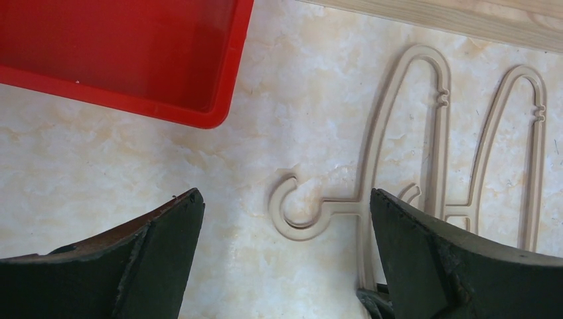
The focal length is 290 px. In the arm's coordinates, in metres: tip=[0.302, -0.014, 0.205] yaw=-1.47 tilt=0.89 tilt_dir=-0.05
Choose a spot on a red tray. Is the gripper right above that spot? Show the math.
Red tray: pixel (139, 56)
Going straight down, the gripper lands at: (255, 177)
Offset right in the picture ≈ -0.125 m
Offset up in the picture ≈ 0.129 m
Picture right, in the arm's axes = (cos(yaw), sin(yaw)) = (cos(-1.47), sin(-1.47)) = (0.101, -0.995)
Picture up, in the arm's axes = (-sin(yaw), cos(yaw)) = (0.995, 0.101)
Move = offset right × picture right + offset up × picture up = -0.125 × (0.101, -0.995) + 0.129 × (0.995, 0.101) = (0.116, 0.137) m
New position = tip + move = (0.302, -0.014) + (0.116, 0.137) = (0.418, 0.123) m
Length of the move = √(0.116² + 0.137²) = 0.180 m
Lined up (within 0.02 m)? 0.180 ≥ 0.02, so no
